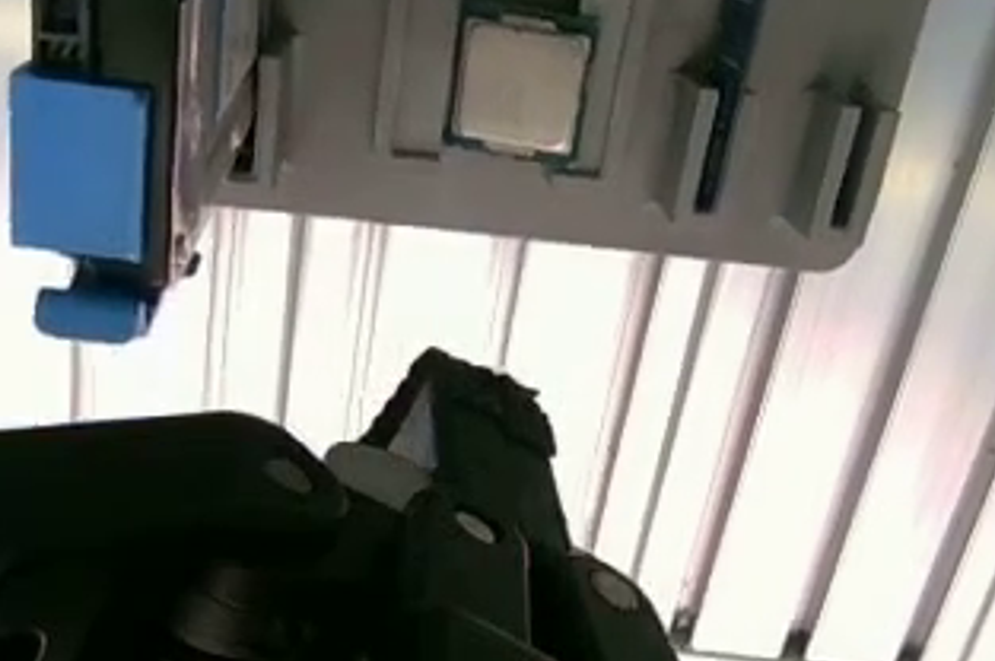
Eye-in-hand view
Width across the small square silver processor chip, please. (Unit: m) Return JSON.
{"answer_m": 0.032}

